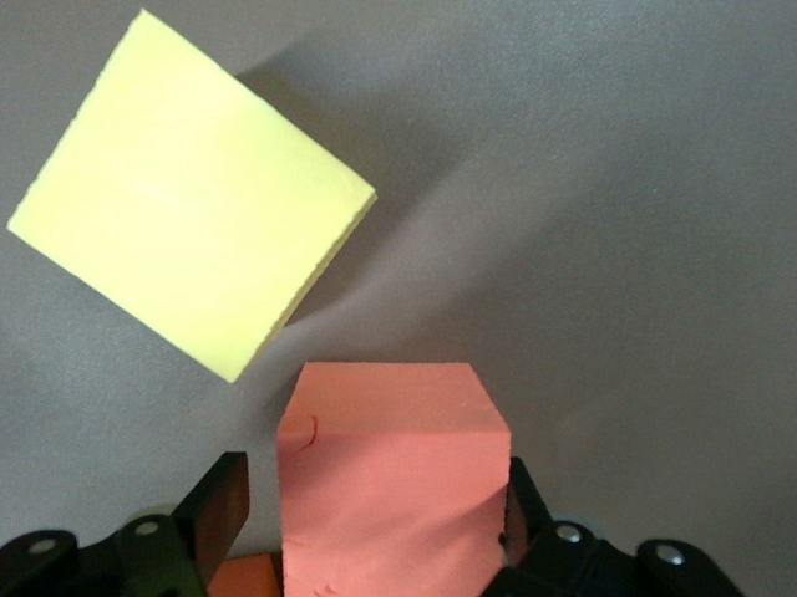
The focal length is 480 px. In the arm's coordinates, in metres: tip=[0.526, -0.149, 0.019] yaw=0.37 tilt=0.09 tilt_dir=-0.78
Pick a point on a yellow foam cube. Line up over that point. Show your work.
Yellow foam cube: pixel (188, 261)
Where the gripper would land: (372, 486)
Error right in the image: about -0.040 m
Error up in the image: about 0.080 m
Image right, in the arm's axes = (cos(yaw), sin(yaw)) = (cos(0.37), sin(0.37)) = (0.932, 0.362)
Image up, in the arm's axes = (-sin(yaw), cos(yaw)) = (-0.362, 0.932)
Move = error right * image right + error up * image up = -0.040 * (0.932, 0.362) + 0.080 * (-0.362, 0.932) = (-0.066, 0.060) m
Goal = tip + move = (0.526, -0.149) + (-0.066, 0.060) = (0.460, -0.089) m
Length of the move = sqrt((-0.066)^2 + 0.060^2) = 0.089 m
Lined up already (within 0.02 m)? 0.089 >= 0.02, so no
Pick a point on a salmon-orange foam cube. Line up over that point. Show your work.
Salmon-orange foam cube: pixel (392, 486)
Where the gripper would land: (372, 486)
Error right in the image: about 0.007 m
Error up in the image: about 0.018 m
Image right, in the arm's axes = (cos(yaw), sin(yaw)) = (cos(0.37), sin(0.37)) = (0.932, 0.362)
Image up, in the arm's axes = (-sin(yaw), cos(yaw)) = (-0.362, 0.932)
Move = error right * image right + error up * image up = 0.007 * (0.932, 0.362) + 0.018 * (-0.362, 0.932) = (0.000, 0.019) m
Goal = tip + move = (0.526, -0.149) + (0.000, 0.019) = (0.526, -0.130) m
Length of the move = sqrt(0.000^2 + 0.019^2) = 0.019 m
Lined up already (within 0.02 m)? 0.019 < 0.02, so yes
